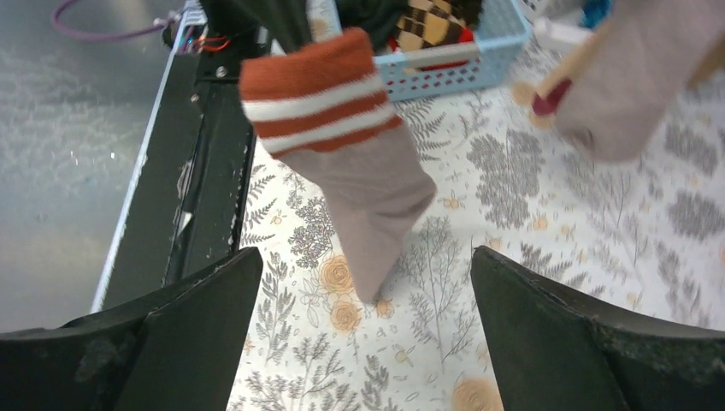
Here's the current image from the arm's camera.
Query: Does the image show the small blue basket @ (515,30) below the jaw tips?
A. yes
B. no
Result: B
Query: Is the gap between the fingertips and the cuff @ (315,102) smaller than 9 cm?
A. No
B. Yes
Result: B
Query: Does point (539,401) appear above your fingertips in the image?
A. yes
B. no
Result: B
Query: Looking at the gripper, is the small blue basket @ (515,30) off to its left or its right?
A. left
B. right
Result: B
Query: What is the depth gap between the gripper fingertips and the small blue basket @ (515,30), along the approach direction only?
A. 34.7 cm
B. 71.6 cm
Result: A
